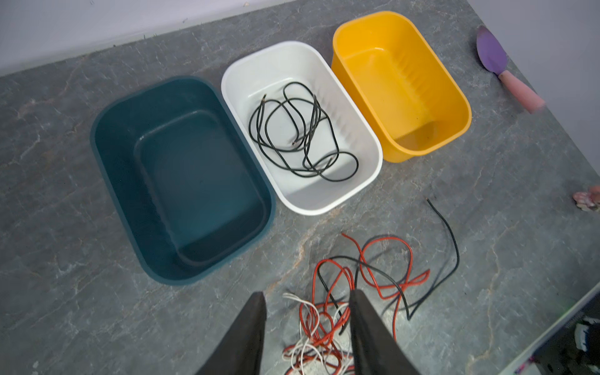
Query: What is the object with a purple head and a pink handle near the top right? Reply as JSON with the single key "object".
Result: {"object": "small trowel or scoop"}
Query: Could you work out the distance between the spot at pixel x=175, y=142 and the counter at x=64, y=227? In centimeters, please.
Result: Around 17.8 cm.
Query: Give the depth of the spot at pixel x=175, y=142 relative to the camera. In centimeters, please.
Result: 33.1 cm or so.
Query: Is the spot at pixel x=392, y=129 further away from the camera than the spot at pixel x=174, y=134?
Result: yes
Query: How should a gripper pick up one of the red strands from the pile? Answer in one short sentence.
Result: Pinch it gently and lift slowly so it comes free of the other strands without snagging.
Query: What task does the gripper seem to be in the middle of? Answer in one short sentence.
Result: It seems to be sorting strands by colour into separate bins.
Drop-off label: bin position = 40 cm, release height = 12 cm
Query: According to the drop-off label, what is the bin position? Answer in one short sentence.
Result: The bin position is 40 cm.
